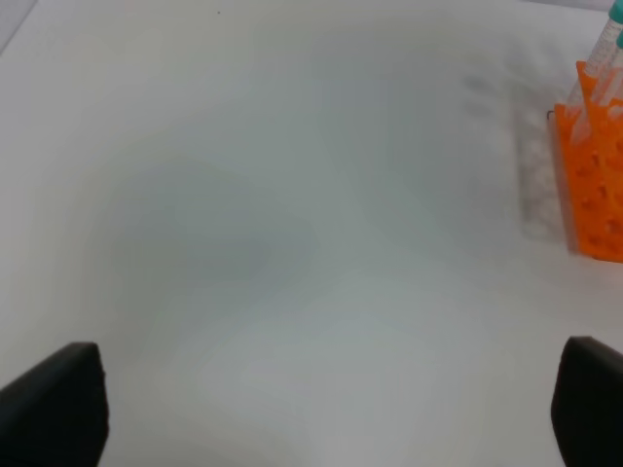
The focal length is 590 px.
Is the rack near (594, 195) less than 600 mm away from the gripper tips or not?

Yes

